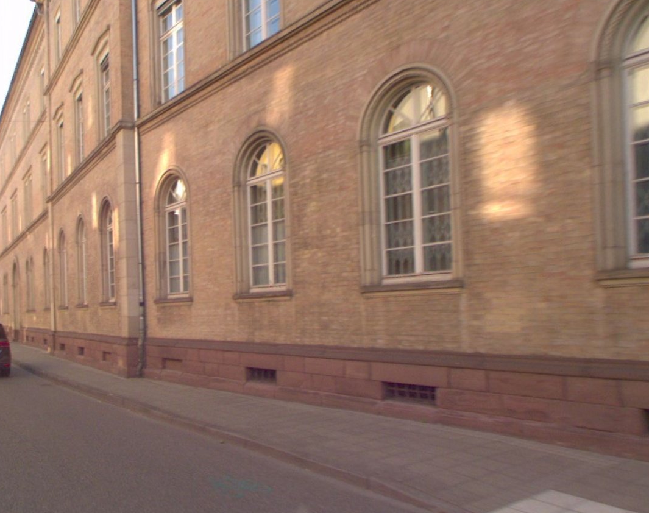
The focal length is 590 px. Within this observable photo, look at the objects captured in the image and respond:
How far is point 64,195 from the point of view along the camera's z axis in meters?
19.1

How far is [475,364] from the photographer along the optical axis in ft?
24.9

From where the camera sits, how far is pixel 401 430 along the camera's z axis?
24.1 feet

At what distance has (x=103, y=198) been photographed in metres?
15.2

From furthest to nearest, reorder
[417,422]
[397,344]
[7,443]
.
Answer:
[397,344] > [417,422] > [7,443]

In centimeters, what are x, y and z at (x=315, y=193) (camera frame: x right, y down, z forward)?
(-23, -96, 962)

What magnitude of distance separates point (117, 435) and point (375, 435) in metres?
3.31

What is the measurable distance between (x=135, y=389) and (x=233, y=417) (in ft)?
12.5

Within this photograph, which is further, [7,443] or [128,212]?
[128,212]

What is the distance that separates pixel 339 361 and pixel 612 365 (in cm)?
349

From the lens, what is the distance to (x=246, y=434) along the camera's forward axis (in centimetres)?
719

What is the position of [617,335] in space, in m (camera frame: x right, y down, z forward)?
(2.73, 0.80, 6.72)

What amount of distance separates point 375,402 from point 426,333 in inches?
46.7

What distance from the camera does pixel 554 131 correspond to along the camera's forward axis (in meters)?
7.24

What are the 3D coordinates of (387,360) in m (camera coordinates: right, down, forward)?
(0.76, 1.41, 8.45)

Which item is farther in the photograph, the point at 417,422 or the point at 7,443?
the point at 417,422

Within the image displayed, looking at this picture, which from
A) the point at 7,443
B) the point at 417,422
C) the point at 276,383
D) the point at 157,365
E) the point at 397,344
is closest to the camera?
the point at 7,443

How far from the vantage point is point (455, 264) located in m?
7.93

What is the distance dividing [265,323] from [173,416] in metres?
2.48

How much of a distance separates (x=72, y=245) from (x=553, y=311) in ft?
51.2

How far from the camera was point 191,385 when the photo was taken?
1141 centimetres

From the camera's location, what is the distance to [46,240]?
23758 mm

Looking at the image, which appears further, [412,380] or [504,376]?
[412,380]
